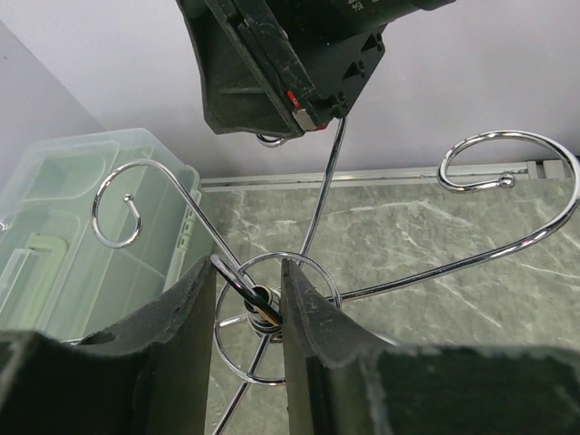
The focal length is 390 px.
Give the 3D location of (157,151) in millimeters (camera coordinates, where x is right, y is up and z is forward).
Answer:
(-156, 77, 450)

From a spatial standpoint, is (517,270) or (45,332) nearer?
(45,332)

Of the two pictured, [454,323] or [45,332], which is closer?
[45,332]

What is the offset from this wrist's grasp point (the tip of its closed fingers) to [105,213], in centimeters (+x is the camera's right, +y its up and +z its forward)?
(-17.3, 2.3, 23.9)

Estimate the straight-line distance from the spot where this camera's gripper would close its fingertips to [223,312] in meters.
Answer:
0.40

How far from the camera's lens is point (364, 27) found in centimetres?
12.9

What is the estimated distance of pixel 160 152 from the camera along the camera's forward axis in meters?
0.46

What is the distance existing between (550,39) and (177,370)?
0.49 metres

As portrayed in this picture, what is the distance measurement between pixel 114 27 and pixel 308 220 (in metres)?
0.35

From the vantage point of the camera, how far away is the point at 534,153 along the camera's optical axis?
1.771 ft

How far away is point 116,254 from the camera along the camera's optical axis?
383 mm

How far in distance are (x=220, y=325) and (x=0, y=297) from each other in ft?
0.81

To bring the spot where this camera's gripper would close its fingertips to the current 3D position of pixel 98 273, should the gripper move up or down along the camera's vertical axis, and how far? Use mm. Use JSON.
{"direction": "down", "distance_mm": 35}

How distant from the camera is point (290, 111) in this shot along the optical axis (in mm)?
147

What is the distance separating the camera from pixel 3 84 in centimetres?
46.7

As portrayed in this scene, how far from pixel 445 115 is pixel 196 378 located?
0.51 meters

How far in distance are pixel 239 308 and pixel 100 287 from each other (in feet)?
0.67

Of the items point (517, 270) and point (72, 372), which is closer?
point (72, 372)

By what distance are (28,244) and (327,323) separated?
413 mm

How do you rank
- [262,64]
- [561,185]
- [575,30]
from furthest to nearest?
[561,185]
[575,30]
[262,64]

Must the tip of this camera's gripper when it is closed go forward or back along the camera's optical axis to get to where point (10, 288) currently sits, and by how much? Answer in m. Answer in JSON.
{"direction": "forward", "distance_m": 0.215}

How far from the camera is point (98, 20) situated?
452mm

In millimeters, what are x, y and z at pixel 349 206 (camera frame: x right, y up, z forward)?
(83, 16, 560)

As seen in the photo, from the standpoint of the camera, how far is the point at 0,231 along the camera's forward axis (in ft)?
1.35

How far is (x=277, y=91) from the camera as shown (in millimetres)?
143

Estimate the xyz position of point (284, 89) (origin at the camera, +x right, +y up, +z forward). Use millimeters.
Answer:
(-2, 46, 140)

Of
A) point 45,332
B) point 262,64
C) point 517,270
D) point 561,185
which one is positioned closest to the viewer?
point 262,64
